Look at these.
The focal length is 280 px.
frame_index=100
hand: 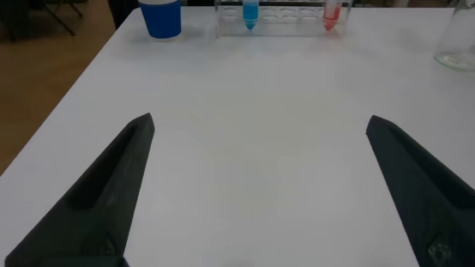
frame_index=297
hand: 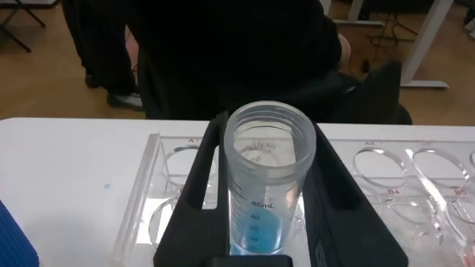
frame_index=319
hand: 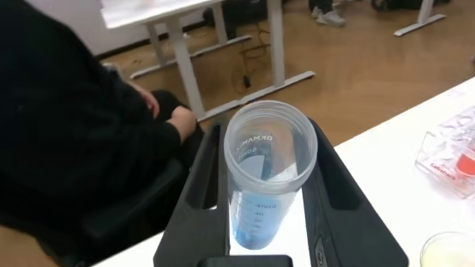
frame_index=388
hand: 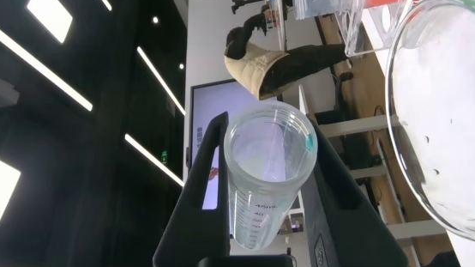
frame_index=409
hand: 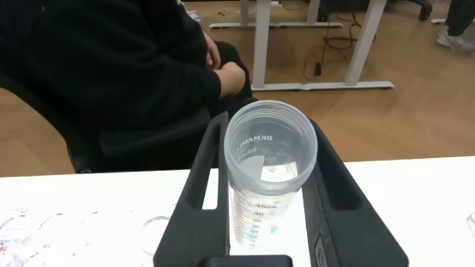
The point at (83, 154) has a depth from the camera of 57.2 cm.
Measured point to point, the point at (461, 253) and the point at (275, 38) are 219.2 cm apart.
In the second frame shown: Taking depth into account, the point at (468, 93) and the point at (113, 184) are 207.3 cm apart.
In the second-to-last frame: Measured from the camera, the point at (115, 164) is 405.2 cm away.
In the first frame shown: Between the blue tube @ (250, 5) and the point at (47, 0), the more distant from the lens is the point at (47, 0).
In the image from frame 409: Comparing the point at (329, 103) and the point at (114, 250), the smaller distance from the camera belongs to the point at (114, 250).
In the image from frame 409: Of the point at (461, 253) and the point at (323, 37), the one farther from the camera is the point at (323, 37).
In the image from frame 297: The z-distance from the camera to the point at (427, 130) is 28.6 cm.
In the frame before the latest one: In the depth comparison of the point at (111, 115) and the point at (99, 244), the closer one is the point at (99, 244).
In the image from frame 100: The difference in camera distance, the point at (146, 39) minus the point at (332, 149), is 19.7 cm.
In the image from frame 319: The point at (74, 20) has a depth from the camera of 268.7 cm.
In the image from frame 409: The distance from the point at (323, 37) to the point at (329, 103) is 91.9 cm.
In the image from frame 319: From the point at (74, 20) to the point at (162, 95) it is 232.6 cm.
